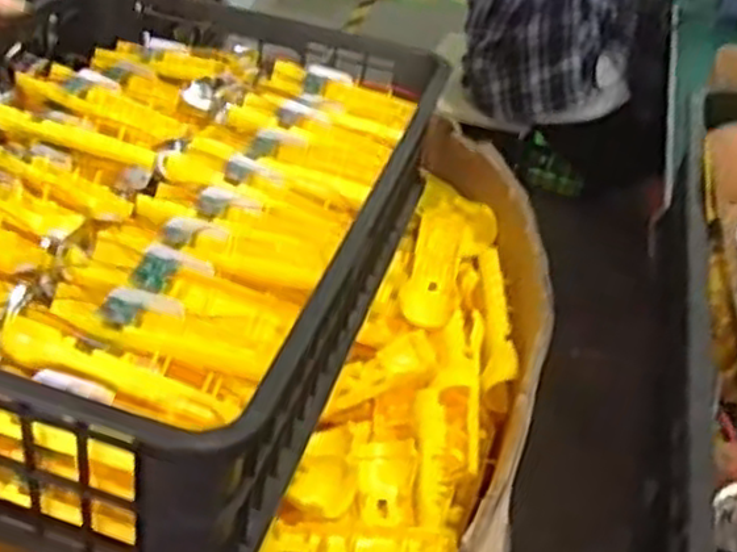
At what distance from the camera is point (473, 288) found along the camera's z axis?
0.80 meters

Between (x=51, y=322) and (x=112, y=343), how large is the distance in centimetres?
3.9

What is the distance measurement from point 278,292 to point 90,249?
0.453 ft

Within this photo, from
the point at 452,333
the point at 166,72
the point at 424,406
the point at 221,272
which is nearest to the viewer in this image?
the point at 221,272

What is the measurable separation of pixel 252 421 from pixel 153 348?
123 millimetres

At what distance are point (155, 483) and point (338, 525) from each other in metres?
0.20

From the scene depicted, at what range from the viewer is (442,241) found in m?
0.84

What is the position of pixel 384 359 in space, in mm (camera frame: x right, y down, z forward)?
(12, 70, 727)

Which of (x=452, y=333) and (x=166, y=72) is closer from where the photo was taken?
(x=452, y=333)

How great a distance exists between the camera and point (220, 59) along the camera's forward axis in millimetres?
876

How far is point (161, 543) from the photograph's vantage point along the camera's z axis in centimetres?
46.0

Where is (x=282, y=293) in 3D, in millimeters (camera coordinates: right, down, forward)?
(-60, 12, 585)

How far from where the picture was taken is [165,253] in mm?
585

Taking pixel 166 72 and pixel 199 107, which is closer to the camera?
pixel 199 107

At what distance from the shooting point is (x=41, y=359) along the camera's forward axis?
497 millimetres

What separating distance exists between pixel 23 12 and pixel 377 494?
21.06 inches

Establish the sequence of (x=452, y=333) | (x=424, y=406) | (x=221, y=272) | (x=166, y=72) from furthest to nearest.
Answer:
(x=166, y=72) → (x=452, y=333) → (x=424, y=406) → (x=221, y=272)

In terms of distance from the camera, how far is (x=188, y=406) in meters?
0.47

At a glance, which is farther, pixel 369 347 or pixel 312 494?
pixel 369 347

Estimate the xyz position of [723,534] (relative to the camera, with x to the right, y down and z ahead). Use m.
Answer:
(0.203, 0.150, 0.513)

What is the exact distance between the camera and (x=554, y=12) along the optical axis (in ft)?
4.77

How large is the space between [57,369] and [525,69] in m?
1.16

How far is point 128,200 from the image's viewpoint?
2.111ft
